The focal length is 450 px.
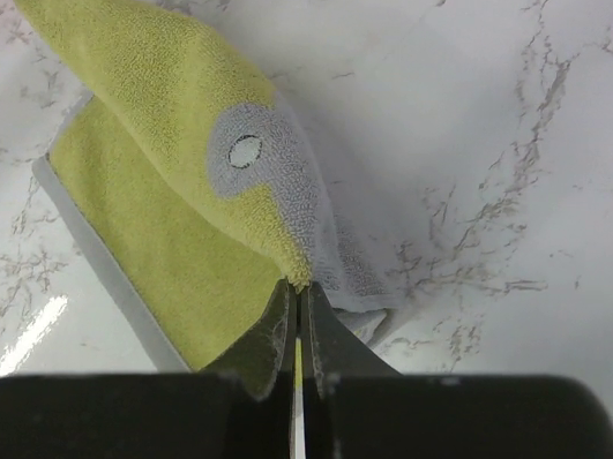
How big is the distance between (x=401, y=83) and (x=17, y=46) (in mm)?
303

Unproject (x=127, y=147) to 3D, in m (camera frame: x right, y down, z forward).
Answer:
(-0.117, -0.054, 0.295)

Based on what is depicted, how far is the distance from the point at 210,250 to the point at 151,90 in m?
0.099

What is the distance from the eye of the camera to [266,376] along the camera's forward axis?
7.5cm

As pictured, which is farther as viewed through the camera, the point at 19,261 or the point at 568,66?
the point at 19,261

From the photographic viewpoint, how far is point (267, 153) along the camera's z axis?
0.172 meters

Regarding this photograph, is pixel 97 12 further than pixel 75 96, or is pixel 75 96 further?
pixel 75 96

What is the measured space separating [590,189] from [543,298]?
0.056 m

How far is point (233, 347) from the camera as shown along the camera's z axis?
0.301 feet

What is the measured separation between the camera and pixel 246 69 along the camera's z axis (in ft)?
0.658

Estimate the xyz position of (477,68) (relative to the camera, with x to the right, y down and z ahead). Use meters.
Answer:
(0.089, -0.084, 0.235)

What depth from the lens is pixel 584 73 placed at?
21.8 cm

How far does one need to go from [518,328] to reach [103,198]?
25.9 cm

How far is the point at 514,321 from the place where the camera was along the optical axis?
219mm

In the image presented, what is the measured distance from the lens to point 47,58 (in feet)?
1.108

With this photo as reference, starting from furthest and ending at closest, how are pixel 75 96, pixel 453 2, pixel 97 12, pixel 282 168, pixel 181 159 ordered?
pixel 75 96 > pixel 453 2 > pixel 97 12 > pixel 181 159 > pixel 282 168

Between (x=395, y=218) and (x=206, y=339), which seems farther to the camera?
(x=206, y=339)

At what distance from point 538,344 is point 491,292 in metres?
0.032

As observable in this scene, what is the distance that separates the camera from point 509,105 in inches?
9.00

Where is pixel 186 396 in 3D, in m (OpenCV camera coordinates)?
(-0.009, 0.012, 0.033)

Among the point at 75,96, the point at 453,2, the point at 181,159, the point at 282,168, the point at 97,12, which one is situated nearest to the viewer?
the point at 282,168

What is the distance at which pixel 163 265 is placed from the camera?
0.916 ft

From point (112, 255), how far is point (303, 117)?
15.2cm
